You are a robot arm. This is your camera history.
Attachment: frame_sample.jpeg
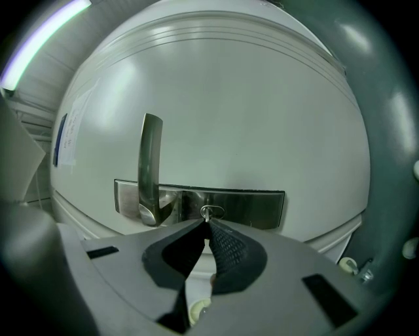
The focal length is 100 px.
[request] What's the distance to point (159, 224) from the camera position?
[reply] 11.1 cm.
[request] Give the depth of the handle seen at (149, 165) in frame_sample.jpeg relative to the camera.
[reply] 9.6 cm.
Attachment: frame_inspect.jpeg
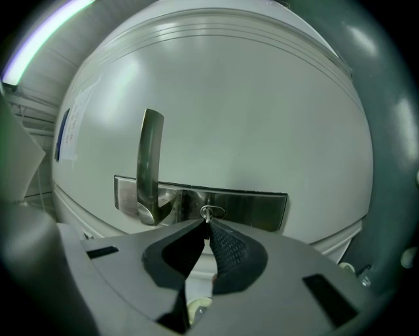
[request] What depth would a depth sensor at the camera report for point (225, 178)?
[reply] 15.0 cm.
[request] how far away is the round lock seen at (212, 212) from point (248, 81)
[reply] 25.4 cm.
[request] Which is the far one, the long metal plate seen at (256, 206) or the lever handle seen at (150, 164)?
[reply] The long metal plate.
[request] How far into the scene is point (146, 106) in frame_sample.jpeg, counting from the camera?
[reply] 16.3 cm.
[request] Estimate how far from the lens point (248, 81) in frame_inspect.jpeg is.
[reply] 15.3 cm.
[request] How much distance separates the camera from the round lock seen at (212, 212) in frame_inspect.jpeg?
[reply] 14.2 cm.
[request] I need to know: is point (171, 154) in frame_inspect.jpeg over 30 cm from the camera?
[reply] Nope.
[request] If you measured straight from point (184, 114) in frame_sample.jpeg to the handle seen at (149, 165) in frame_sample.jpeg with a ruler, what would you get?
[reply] 11.5 cm.
